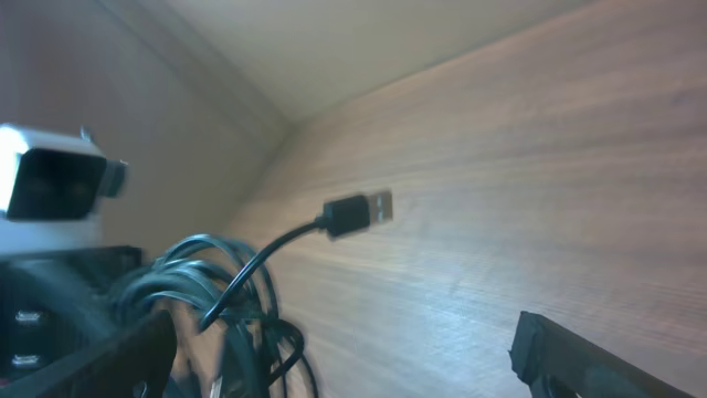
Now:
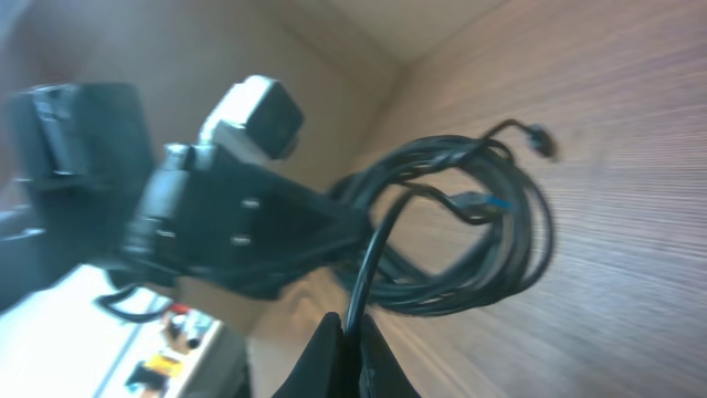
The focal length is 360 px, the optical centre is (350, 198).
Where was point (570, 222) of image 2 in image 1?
[402, 271]
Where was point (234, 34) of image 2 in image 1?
[122, 67]
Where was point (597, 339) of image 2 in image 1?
[411, 361]
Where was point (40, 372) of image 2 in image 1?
out of view
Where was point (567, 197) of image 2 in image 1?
[402, 252]
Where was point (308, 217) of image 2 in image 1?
moved
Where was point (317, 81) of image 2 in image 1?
[207, 125]
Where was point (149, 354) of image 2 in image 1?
out of view
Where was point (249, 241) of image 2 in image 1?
moved
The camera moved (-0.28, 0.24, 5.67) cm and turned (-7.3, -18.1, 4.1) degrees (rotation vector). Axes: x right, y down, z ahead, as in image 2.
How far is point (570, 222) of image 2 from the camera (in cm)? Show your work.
Same point in image 1: (402, 271)
Lens distortion: small
With the camera's turn undone = (402, 271) rotated by (7.3, 18.1, -4.1) degrees = (530, 220)
Disparity in x = 530 − 570 = -40 px
Pixels from centre = 530 − 350 = 180 px
Depth = (focal length × move right − pixels from centre × move ahead) ÷ disparity = (360 × (-0.28) − 180 × 5.67) ÷ (-40) = (-100.8 − 1020.6) ÷ (-40) = -1121.4 ÷ (-40) = 28.0 cm
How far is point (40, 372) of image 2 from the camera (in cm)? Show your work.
Same point in image 1: out of view, so can't triangulate
Estimated depth ≈ 216.0 cm
